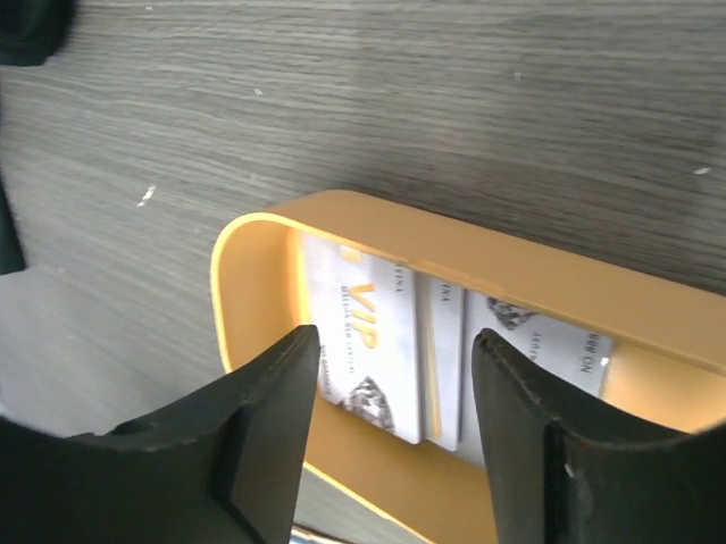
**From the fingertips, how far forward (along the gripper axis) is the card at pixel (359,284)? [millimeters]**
26 mm from the fingertips.

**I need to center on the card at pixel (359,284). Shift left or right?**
I'm going with left.

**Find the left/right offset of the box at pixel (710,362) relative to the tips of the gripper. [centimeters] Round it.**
My estimate is 6 cm right.

